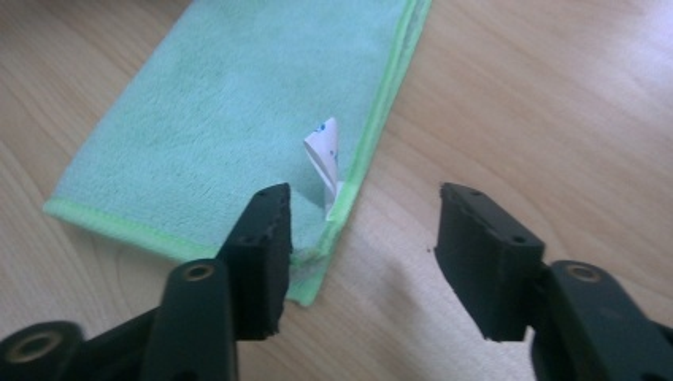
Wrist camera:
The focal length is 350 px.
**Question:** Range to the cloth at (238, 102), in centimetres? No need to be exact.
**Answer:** 18 cm

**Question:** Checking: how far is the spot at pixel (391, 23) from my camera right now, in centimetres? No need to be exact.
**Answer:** 19 cm

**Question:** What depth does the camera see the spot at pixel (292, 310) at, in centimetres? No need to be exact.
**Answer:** 14 cm

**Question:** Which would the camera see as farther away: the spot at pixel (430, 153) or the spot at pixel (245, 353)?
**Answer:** the spot at pixel (430, 153)

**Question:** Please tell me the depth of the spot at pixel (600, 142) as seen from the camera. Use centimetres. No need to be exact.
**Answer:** 16 cm

